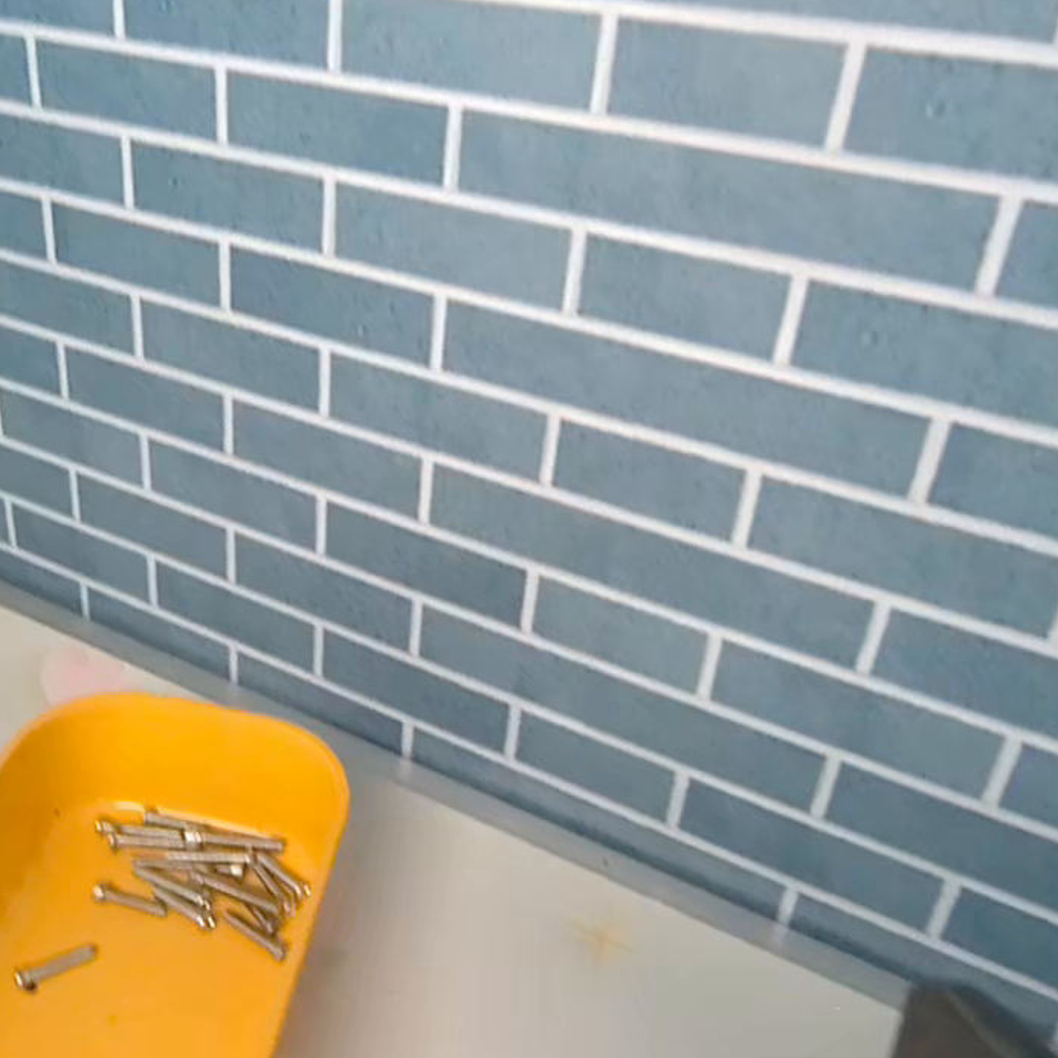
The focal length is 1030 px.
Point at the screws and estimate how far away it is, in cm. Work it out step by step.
Location: (209, 880)
Edges: (97, 824), (298, 908)
Size in pixels = sqrt((298 - 97)^2 + (908 - 824)^2) = 218 px
Real size ≈ 11.5 cm
Depth = focal length * real size / size in pixels = 1030 * 11.5 / 218 = 54.3 cm
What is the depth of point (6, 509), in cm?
72.3
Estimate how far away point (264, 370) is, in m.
0.575
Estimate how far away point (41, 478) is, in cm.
69.4
